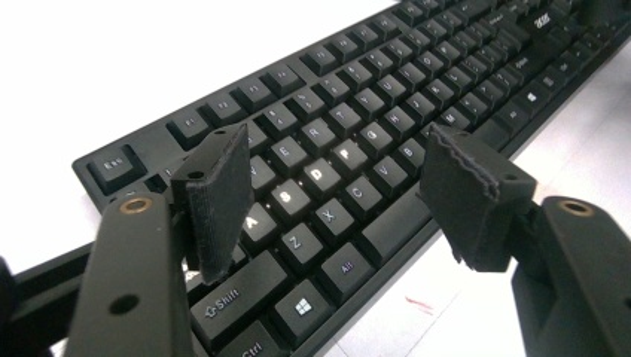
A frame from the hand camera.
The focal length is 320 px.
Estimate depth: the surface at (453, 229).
3.6 in

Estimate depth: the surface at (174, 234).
2.8 in

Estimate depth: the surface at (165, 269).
2.3 in

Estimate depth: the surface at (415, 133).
7.0 in

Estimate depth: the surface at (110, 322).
1.9 in

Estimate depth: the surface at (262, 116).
6.4 in

